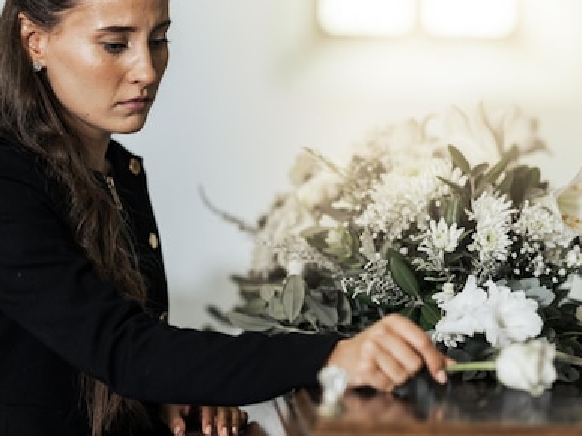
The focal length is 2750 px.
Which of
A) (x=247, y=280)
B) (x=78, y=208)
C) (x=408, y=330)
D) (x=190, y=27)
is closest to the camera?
(x=408, y=330)

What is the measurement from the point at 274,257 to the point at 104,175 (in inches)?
29.2

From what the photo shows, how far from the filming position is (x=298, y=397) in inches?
137

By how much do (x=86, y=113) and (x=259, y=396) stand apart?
33.8 inches

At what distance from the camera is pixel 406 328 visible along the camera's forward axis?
3.37 metres

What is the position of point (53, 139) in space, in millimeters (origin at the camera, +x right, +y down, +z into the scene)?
(-352, -117, 4077)

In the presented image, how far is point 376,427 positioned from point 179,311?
9975 mm

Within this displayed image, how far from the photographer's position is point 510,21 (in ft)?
46.8

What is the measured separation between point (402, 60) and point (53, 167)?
1021 cm

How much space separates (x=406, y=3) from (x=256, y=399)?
10813 millimetres

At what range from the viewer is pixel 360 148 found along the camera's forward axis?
514 cm

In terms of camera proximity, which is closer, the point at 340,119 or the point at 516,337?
the point at 516,337

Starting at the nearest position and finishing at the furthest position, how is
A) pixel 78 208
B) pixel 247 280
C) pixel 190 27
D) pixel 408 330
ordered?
pixel 408 330
pixel 78 208
pixel 247 280
pixel 190 27

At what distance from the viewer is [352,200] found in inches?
189

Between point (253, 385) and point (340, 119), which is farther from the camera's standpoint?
point (340, 119)

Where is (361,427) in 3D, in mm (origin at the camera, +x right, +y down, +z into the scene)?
(76, 226, 2959)

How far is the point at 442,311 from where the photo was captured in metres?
4.00

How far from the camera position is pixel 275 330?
4594 millimetres

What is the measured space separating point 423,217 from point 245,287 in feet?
3.70

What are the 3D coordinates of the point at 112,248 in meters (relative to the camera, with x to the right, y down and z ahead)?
(-0.26, 0.05, 4.04)

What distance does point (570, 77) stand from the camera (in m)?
14.4

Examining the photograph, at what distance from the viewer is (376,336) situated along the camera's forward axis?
334 centimetres
